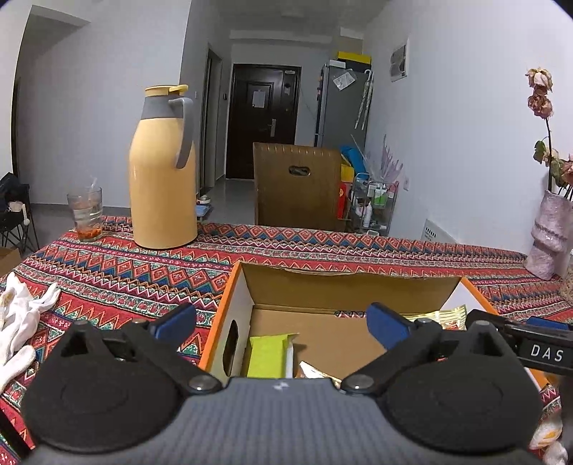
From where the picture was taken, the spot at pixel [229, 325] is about 245 millimeters away.
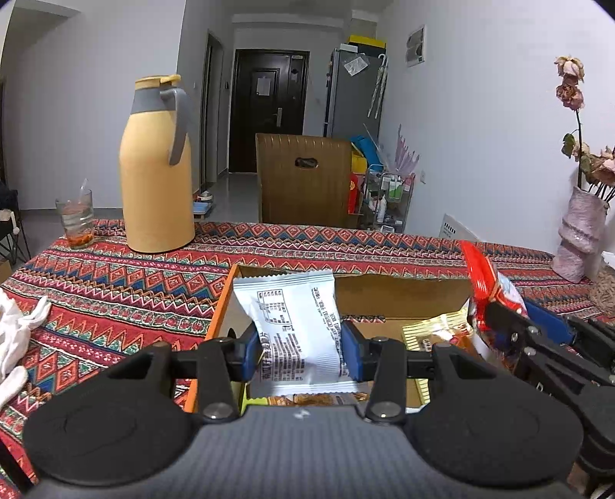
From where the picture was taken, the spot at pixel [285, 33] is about 3535 millimeters away.
